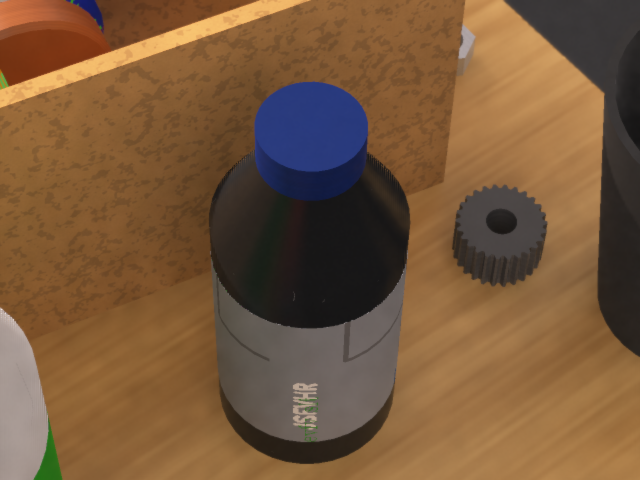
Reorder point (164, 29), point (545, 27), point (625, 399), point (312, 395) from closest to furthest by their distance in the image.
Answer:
point (312, 395)
point (625, 399)
point (164, 29)
point (545, 27)

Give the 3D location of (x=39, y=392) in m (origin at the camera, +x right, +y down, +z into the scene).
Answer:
(-0.067, 0.037, 0.438)

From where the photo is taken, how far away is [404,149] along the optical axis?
61.3 cm

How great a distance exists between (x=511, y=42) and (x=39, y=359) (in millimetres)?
214

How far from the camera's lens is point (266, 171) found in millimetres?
481

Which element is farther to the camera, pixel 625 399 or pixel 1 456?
pixel 625 399

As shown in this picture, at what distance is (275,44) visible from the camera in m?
0.54

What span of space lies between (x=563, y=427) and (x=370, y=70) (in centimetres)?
13.1

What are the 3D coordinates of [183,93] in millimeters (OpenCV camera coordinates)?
(-40, -43, 536)

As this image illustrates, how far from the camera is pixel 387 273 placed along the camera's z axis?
505 mm

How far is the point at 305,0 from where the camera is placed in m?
0.53

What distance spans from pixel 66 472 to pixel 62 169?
0.332 feet

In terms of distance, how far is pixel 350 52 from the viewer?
55.7 cm

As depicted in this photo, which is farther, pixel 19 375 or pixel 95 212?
pixel 95 212

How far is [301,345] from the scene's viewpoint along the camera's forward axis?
1.699 ft

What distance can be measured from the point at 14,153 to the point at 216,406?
0.12m

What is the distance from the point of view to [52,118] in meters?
0.52
